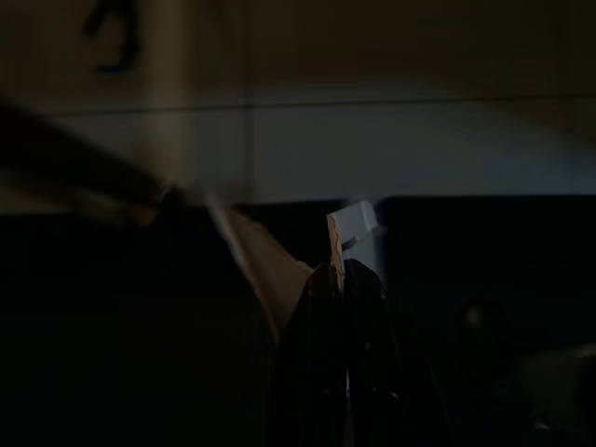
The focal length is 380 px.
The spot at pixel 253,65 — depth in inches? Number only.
29.1
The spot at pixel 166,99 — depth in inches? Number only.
28.8
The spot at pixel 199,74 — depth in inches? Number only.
29.1
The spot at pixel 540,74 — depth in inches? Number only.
30.1
